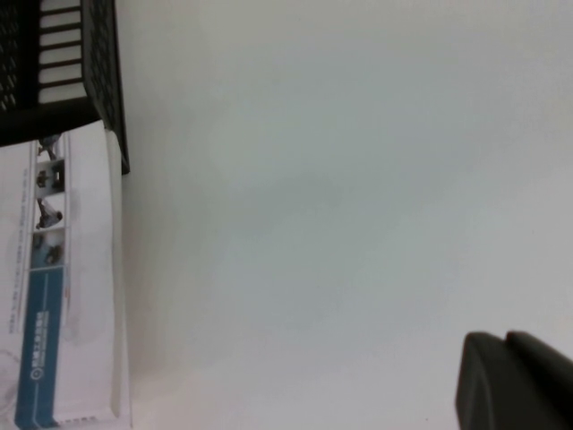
How far from the camera would you say the bare white table near (339,179) is (cm)? Return JSON.
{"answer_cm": 45.5}
Compared to the surface at (64,368), how much farther from the lens is the surface at (174,63) (cm)? Return JSON.
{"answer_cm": 20.4}
Please verify whether the lens is less than 20 cm from the surface at (36,415). Return JSON.
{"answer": false}
distance from camera to the surface at (243,275) (cm)? Return JSON.
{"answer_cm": 41.6}
What's the depth to the surface at (554,208) (cm)? Return JSON.
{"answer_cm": 44.5}
How far into the scene is the surface at (250,391), counting from the camera (cm)? Return JSON.
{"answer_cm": 37.7}
What depth does the camera see the surface at (74,315) at (cm)? Return JSON.
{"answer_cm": 32.2}
